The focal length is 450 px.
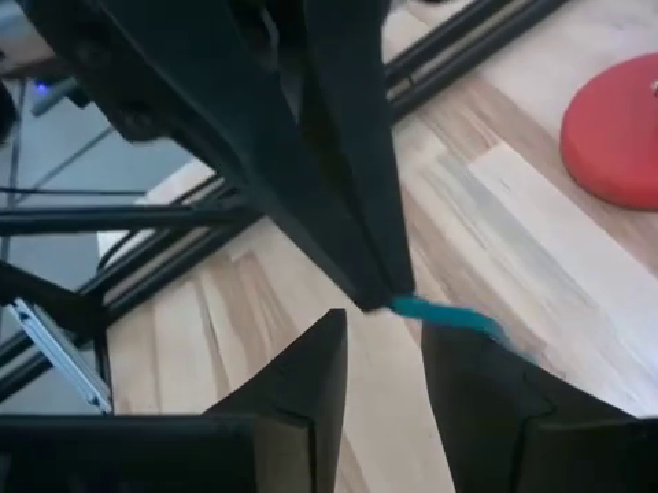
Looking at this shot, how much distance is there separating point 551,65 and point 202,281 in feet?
1.459

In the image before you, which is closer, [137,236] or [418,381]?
[418,381]

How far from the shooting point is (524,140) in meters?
0.419

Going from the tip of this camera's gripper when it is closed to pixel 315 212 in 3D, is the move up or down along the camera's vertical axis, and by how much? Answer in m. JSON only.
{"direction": "up", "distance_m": 0.025}

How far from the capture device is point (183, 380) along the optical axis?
0.464 m

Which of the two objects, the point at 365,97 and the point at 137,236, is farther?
the point at 137,236

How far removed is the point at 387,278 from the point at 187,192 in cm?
57.2

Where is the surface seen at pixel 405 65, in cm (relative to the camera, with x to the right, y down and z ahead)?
(8.9, -21.3, 51.8)

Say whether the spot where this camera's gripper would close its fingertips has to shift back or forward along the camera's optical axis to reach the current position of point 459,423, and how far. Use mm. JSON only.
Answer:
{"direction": "back", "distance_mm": 28}

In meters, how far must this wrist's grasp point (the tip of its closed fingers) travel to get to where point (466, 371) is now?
0.034

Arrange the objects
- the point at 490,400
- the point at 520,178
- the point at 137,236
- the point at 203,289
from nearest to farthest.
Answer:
the point at 490,400, the point at 520,178, the point at 203,289, the point at 137,236

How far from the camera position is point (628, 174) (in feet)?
1.087

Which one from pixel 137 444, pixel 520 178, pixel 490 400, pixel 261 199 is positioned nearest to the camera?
pixel 137 444

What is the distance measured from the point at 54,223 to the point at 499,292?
41.2 cm

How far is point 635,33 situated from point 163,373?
1.932 ft

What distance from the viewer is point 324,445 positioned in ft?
0.224

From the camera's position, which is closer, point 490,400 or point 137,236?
point 490,400

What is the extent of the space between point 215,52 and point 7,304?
513 mm

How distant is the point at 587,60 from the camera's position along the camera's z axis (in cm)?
42.9

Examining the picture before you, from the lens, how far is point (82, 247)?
64.0cm

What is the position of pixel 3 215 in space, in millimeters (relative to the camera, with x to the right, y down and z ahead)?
(-295, -28, 409)

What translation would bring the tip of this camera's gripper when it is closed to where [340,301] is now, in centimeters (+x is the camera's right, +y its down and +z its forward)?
(-0.3, 3.4, 31.5)

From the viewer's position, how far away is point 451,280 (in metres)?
0.384

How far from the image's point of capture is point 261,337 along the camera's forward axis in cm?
44.6

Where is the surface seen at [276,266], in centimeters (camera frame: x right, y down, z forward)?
(-5.6, 2.1, 48.2)

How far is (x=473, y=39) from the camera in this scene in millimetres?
493

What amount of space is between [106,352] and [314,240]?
1.777 feet
